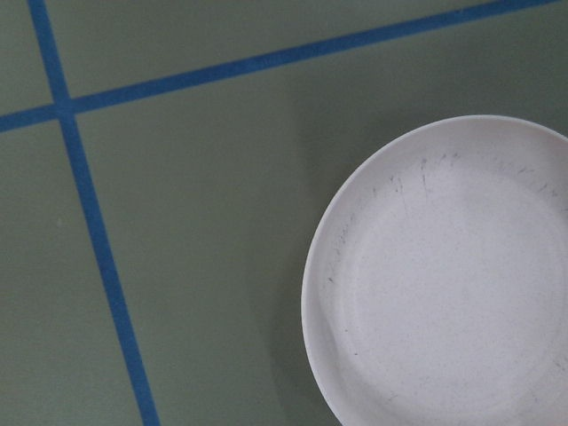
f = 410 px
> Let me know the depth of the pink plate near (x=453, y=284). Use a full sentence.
From where the picture was taken, the pink plate near (x=453, y=284) is about 0.273 m away.
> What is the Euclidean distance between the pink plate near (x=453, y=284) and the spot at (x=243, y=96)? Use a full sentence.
Taking depth into account, the pink plate near (x=453, y=284) and the spot at (x=243, y=96) are 0.184 m apart.
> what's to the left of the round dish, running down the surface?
a blue line
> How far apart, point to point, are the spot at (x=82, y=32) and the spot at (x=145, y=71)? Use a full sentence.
Going straight from the spot at (x=82, y=32) to the spot at (x=145, y=71) covers 0.044 m.
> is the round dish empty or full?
it looks empty.
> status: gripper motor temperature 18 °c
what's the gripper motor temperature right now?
the gripper motor is at 18 °c.
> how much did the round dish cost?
i can't tell its price from a photo.
